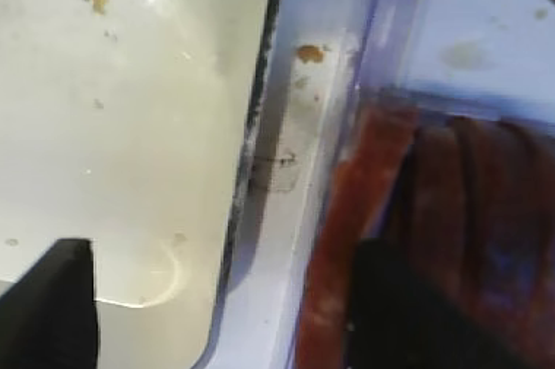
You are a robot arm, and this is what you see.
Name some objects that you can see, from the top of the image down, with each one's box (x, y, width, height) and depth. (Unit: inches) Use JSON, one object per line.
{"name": "red meat slice", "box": [450, 118, 90, 236], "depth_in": 5.0}
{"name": "red meat slice", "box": [405, 127, 62, 173], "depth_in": 5.1}

